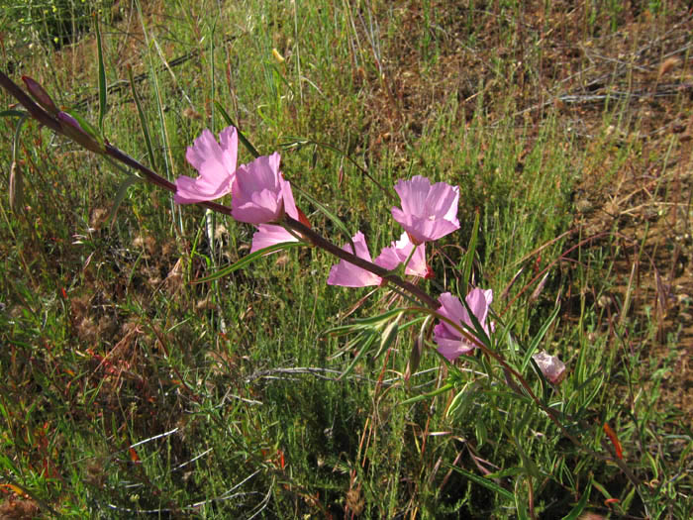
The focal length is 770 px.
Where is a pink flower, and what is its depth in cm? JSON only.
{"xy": [209, 167], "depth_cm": 29.2}
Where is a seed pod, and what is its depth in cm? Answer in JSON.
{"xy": [16, 188], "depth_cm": 28.4}
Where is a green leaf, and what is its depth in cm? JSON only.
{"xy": [101, 76], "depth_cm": 30.1}
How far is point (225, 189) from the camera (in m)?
0.286
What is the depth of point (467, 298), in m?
0.334
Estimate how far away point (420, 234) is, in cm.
30.6
